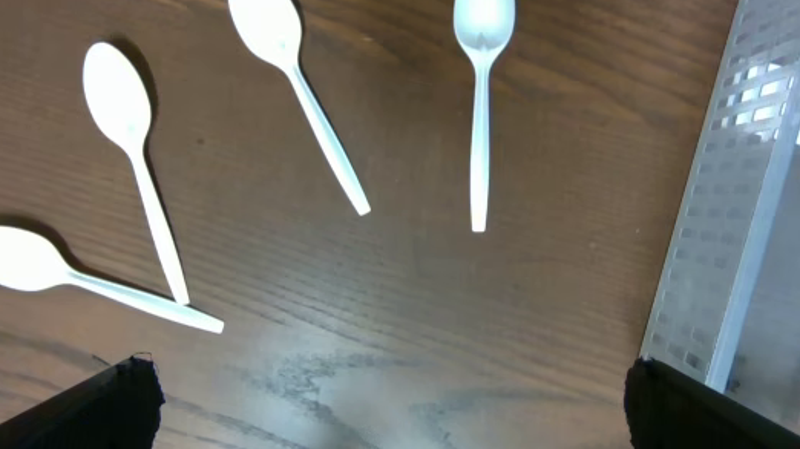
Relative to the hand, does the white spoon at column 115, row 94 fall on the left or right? left
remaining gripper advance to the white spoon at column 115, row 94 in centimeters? 23.5
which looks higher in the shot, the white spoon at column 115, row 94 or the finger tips the white spoon at column 115, row 94
